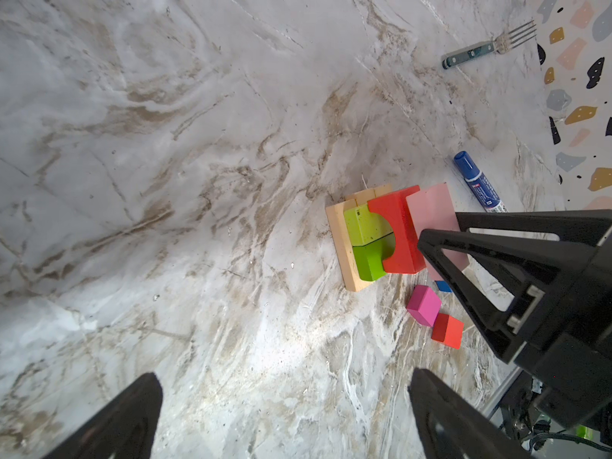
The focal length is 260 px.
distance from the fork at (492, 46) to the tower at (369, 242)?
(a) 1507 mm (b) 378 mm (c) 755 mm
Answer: b
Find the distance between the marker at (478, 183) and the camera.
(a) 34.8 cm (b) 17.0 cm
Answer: a
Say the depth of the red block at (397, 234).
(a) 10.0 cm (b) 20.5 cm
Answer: b
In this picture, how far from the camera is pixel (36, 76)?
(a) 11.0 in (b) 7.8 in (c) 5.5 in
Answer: c
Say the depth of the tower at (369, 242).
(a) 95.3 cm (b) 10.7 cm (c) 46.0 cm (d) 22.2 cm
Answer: d
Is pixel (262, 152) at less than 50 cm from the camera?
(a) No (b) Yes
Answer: b
